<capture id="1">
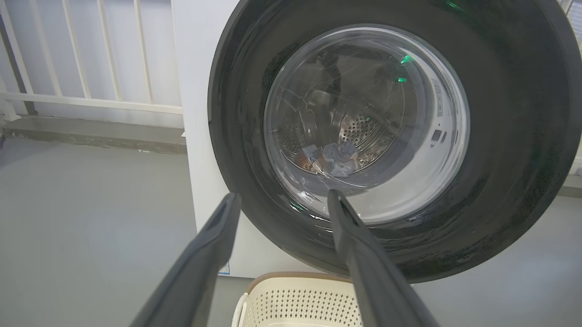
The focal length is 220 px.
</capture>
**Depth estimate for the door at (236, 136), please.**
0.382 m.

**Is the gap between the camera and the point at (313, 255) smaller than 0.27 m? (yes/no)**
No.

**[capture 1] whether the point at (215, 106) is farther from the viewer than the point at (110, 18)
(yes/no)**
No.

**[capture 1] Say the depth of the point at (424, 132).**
0.406 m.

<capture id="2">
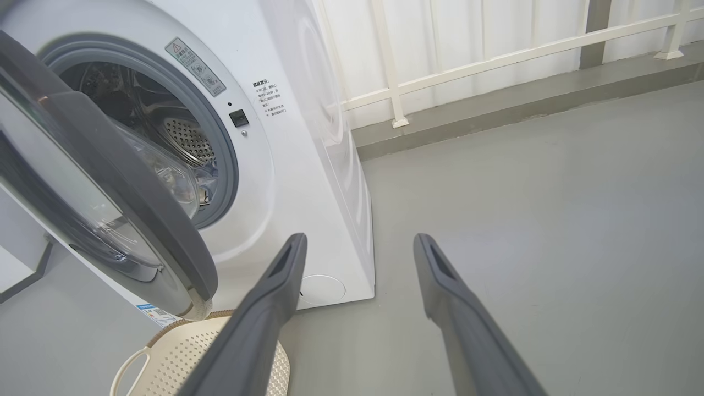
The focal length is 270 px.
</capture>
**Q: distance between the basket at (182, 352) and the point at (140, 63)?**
0.534 m.

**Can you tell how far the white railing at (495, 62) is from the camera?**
1.033 m.

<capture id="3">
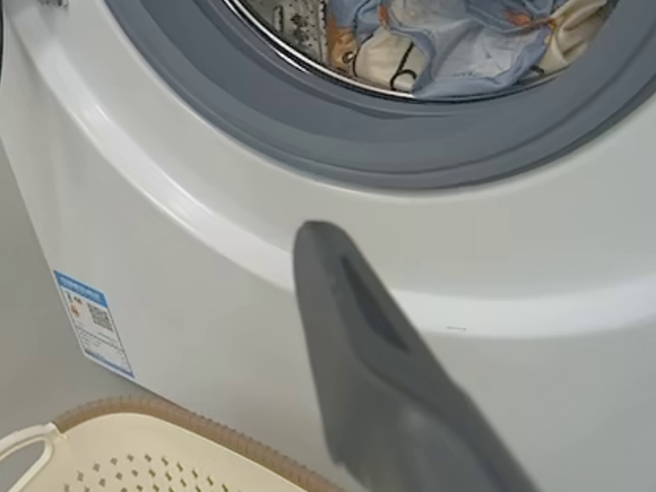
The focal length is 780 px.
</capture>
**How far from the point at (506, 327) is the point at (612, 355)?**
0.046 m.

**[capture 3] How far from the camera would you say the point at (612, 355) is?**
0.374 m.

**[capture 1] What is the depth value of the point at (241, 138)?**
0.386 m.

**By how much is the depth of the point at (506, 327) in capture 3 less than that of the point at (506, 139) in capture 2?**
0.581 m.

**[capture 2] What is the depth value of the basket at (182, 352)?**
0.529 m.

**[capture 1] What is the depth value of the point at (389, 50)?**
0.352 m.

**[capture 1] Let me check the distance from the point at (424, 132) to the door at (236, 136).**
0.340 m.

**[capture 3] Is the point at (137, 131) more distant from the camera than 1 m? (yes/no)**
No.

